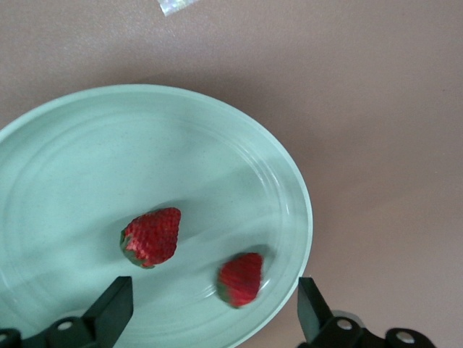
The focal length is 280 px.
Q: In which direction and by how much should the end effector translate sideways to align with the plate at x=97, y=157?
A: 66 mm left
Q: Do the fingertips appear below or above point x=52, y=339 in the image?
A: above
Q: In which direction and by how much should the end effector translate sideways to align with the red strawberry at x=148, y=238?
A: 38 mm left
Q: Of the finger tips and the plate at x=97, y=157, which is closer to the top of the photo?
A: the plate at x=97, y=157
